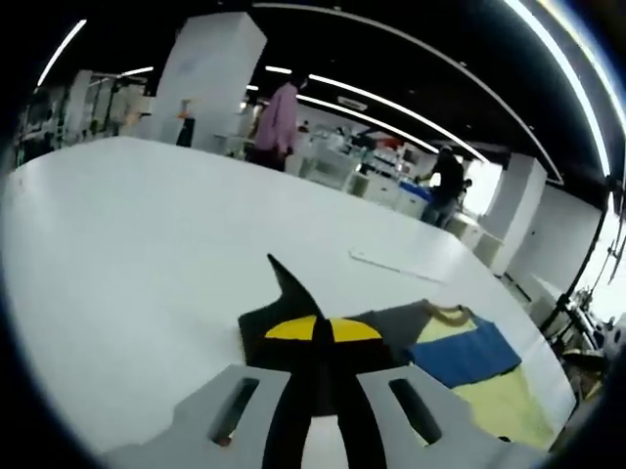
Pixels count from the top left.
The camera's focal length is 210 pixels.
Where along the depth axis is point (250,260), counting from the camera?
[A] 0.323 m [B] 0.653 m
[A] 0.323 m
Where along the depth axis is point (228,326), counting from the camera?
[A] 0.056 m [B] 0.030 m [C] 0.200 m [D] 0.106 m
[C] 0.200 m
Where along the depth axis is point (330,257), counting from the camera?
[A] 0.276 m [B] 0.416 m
[B] 0.416 m
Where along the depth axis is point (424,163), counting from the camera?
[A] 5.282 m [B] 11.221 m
[A] 5.282 m
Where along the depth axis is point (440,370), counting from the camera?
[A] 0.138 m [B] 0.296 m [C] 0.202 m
[C] 0.202 m
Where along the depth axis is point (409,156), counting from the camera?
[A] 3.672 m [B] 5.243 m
[B] 5.243 m
